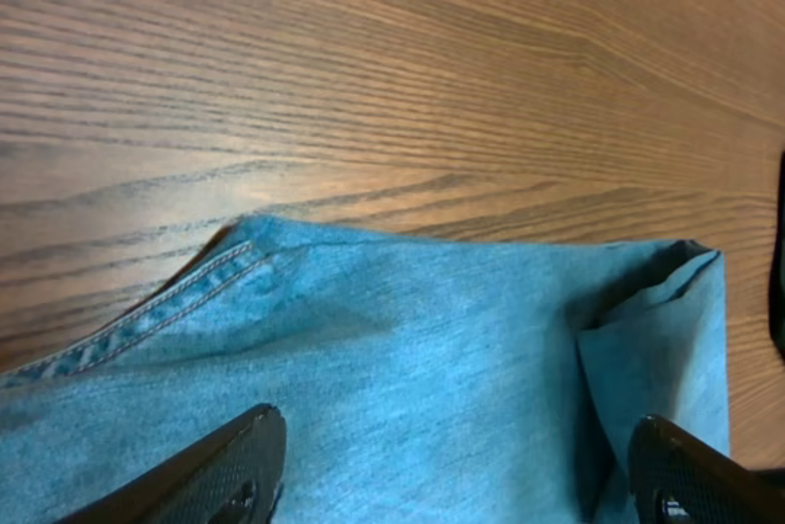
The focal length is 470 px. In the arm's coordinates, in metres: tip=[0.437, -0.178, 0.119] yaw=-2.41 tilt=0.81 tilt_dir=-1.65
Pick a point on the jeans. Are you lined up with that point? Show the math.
Jeans: pixel (464, 364)
Spot straight below the gripper: (293, 366)
Error right in the image ~ 0.095 m
Error up in the image ~ -0.010 m
Image right, in the arm's axes = (cos(yaw), sin(yaw)) = (cos(-2.41), sin(-2.41)) = (-0.744, -0.668)
Image up, in the arm's axes = (-sin(yaw), cos(yaw)) = (0.668, -0.744)
Move = error right * image right + error up * image up = 0.095 * (-0.744, -0.668) + (-0.010) * (0.668, -0.744) = (-0.077, -0.056) m
Target = tip + move = (0.437, -0.178) + (-0.077, -0.056) = (0.360, -0.234) m
Length of the move = sqrt((-0.077)**2 + (-0.056)**2) = 0.095 m
Lined up (within 0.02 m)? 0.095 >= 0.02, so no
